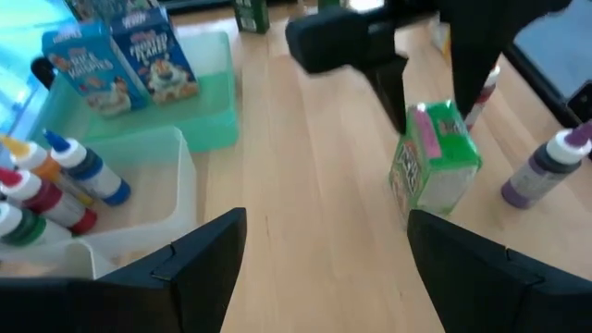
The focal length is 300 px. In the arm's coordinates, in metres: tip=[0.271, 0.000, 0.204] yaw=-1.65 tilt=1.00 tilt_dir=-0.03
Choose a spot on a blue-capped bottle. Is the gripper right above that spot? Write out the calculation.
Blue-capped bottle: at (85, 166)
Spot straight below the gripper: (328, 327)
Offset right in the picture ≈ -0.246 m
Offset up in the picture ≈ 0.140 m
Picture right, in the arm's axes = (cos(yaw), sin(yaw)) = (cos(-1.65), sin(-1.65)) = (-0.079, -0.997)
Picture up, in the arm's axes = (-sin(yaw), cos(yaw)) = (0.997, -0.079)
Move = offset right * picture right + offset up * picture up = -0.246 * (-0.079, -0.997) + 0.140 * (0.997, -0.079) = (0.159, 0.234) m
New position = tip + move = (0.271, 0.000) + (0.159, 0.234) = (0.430, 0.234) m
Length of the move = sqrt(0.159^2 + 0.234^2) = 0.283 m
Lined up (within 0.02 m)? 0.283 >= 0.02, so no
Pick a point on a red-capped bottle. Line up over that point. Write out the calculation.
Red-capped bottle: at (42, 198)
Spot straight below the gripper: (328, 327)
Offset right in the picture ≈ -0.282 m
Offset up in the picture ≈ 0.107 m
Picture right, in the arm's axes = (cos(yaw), sin(yaw)) = (cos(-1.65), sin(-1.65)) = (-0.079, -0.997)
Picture up, in the arm's axes = (-sin(yaw), cos(yaw)) = (0.997, -0.079)
Move = offset right * picture right + offset up * picture up = -0.282 * (-0.079, -0.997) + 0.107 * (0.997, -0.079) = (0.129, 0.273) m
New position = tip + move = (0.271, 0.000) + (0.129, 0.273) = (0.400, 0.273) m
Length of the move = sqrt(0.129^2 + 0.273^2) = 0.302 m
Lined up to begin with (within 0.02 m)? 0.302 >= 0.02, so no
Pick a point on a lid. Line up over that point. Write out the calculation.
Lid: at (21, 183)
Spot straight below the gripper: (328, 327)
Offset right in the picture ≈ -0.287 m
Offset up in the picture ≈ 0.111 m
Picture right, in the arm's axes = (cos(yaw), sin(yaw)) = (cos(-1.65), sin(-1.65)) = (-0.079, -0.997)
Picture up, in the arm's axes = (-sin(yaw), cos(yaw)) = (0.997, -0.079)
Move = offset right * picture right + offset up * picture up = -0.287 * (-0.079, -0.997) + 0.111 * (0.997, -0.079) = (0.133, 0.277) m
New position = tip + move = (0.271, 0.000) + (0.133, 0.277) = (0.404, 0.277) m
Length of the move = sqrt(0.133^2 + 0.277^2) = 0.307 m
Lined up to begin with (within 0.02 m)? 0.307 >= 0.02, so no
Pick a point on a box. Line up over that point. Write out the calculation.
Box: at (142, 31)
Spot straight below the gripper: (328, 327)
Offset right in the picture ≈ -0.219 m
Offset up in the picture ≈ 0.324 m
Picture right, in the arm's axes = (cos(yaw), sin(yaw)) = (cos(-1.65), sin(-1.65)) = (-0.079, -0.997)
Picture up, in the arm's axes = (-sin(yaw), cos(yaw)) = (0.997, -0.079)
Move = offset right * picture right + offset up * picture up = -0.219 * (-0.079, -0.997) + 0.324 * (0.997, -0.079) = (0.340, 0.193) m
New position = tip + move = (0.271, 0.000) + (0.340, 0.193) = (0.611, 0.193) m
Length of the move = sqrt(0.340^2 + 0.193^2) = 0.391 m
Lined up to begin with (within 0.02 m)? 0.391 >= 0.02, so no
